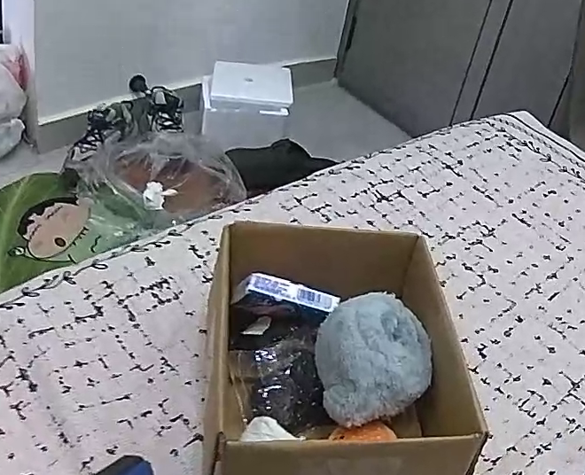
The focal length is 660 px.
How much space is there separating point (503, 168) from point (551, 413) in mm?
362

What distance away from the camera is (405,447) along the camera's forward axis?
0.349 metres

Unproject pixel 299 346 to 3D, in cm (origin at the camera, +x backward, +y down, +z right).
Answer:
(-46.9, 7.8, 0.4)

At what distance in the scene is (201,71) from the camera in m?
1.666

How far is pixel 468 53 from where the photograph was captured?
1564 millimetres

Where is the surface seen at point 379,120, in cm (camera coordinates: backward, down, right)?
(-181.4, -33.0, 23.8)

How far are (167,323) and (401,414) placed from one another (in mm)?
204

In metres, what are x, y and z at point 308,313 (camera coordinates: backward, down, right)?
(-0.491, 0.056, 0.011)

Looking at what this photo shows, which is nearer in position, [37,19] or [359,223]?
[359,223]

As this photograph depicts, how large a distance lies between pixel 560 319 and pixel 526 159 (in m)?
0.280

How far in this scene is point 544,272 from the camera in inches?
25.04

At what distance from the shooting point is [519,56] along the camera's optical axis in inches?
56.92

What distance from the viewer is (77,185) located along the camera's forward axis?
1250mm

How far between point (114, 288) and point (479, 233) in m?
0.371

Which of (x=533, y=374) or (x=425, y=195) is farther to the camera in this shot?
(x=425, y=195)

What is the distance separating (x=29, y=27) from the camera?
1324mm

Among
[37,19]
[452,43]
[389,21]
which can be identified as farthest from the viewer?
[389,21]

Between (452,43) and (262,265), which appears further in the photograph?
(452,43)

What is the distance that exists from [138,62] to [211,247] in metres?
1.075

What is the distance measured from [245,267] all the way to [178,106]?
1051 mm

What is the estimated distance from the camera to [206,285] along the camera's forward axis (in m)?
0.570

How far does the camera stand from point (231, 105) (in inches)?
58.62

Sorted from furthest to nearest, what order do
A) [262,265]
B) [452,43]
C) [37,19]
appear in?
[452,43] → [37,19] → [262,265]
